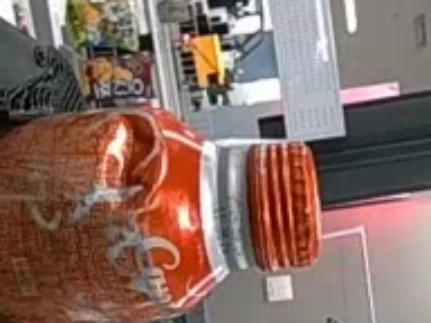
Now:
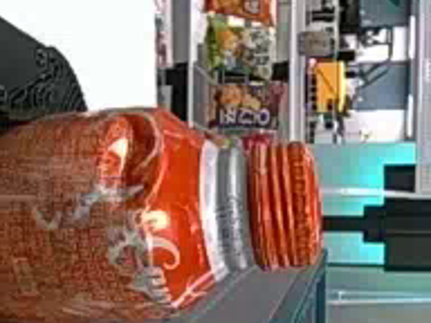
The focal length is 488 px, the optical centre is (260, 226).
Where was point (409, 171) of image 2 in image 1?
[279, 121]
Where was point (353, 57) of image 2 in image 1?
[226, 29]
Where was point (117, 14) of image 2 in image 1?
out of view
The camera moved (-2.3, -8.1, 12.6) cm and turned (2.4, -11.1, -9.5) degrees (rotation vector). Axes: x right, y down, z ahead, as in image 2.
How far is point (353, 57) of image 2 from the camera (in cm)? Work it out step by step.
In image 1: (226, 29)
Lens distortion: small
Without the rotation = (226, 29) rotated by (-2.4, 11.1, 9.5) degrees = (352, 55)
Shift in y = 55 - 57 = -2 px, too small to triangulate
Estimated depth ≈ 892.3 cm
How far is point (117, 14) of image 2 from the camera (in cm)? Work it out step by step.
In image 1: out of view, so can't triangulate
Estimated depth ≈ 58.5 cm
